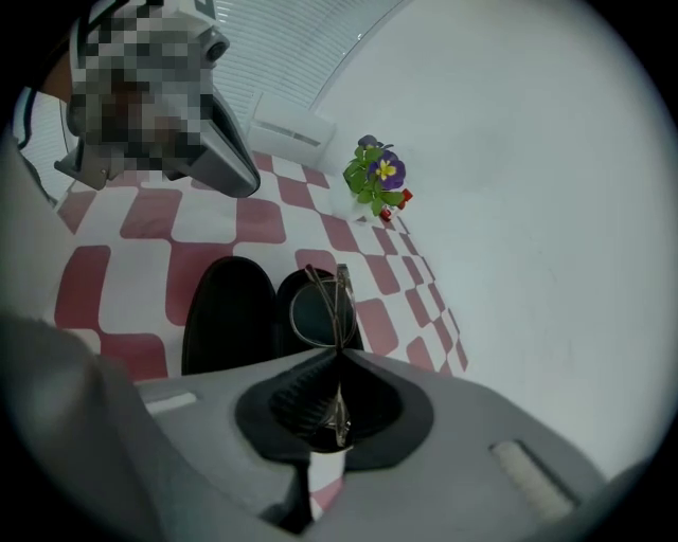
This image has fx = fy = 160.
> what is distance of the spot at pixel (386, 172) to the camera
8.2 in
> What's the range from the camera to the case @ (227, 314)?
4.7 in
> Which one is closer to the lens, the spot at pixel (367, 127) or the spot at pixel (230, 151), in this image?
The spot at pixel (230, 151)
> The spot at pixel (382, 290) — depth?
10.8 in
> How much further from the lens than the spot at pixel (219, 237) is the spot at pixel (428, 151)?
11.4 in
> Can you measure the case @ (227, 314) to the spot at pixel (386, 172)?
10.3 in
> Depth of the spot at pixel (249, 134) from the viewer?
17.6 in
